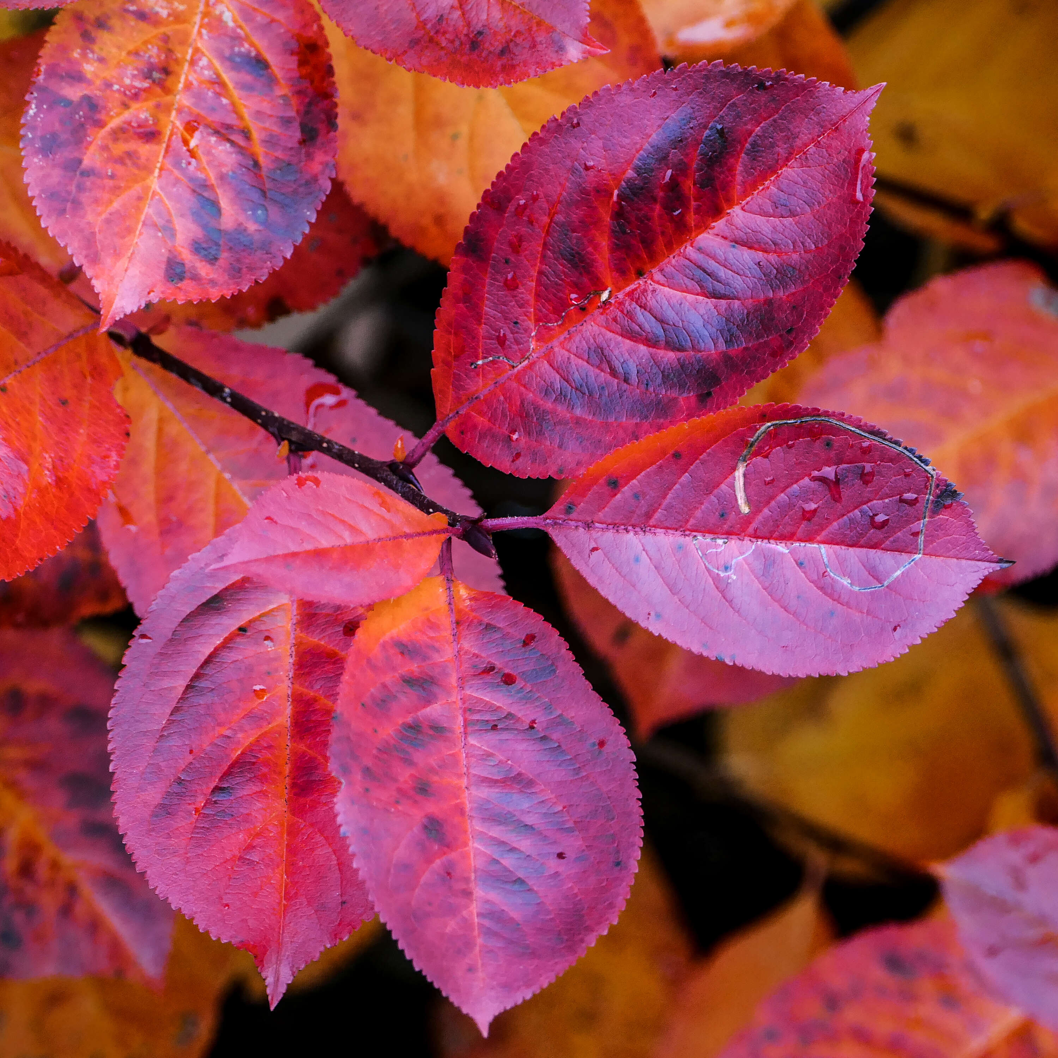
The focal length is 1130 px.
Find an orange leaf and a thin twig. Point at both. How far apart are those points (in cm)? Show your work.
Orange leaf: at (232, 454), depth ≈ 16.7 cm
Thin twig: at (303, 435), depth ≈ 15.8 cm
Difference in the image plane ≈ 1.3 cm
Depth difference = 16.7 − 15.8 = 0.9 cm
Total distance = √(difference in the image plane² + depth difference²) = √(1.3² + 0.9²) = 1.6 cm
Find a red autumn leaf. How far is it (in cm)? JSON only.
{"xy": [258, 714], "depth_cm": 15.1}
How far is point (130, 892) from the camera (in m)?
0.22
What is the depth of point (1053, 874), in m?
0.22
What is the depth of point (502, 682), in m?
0.14
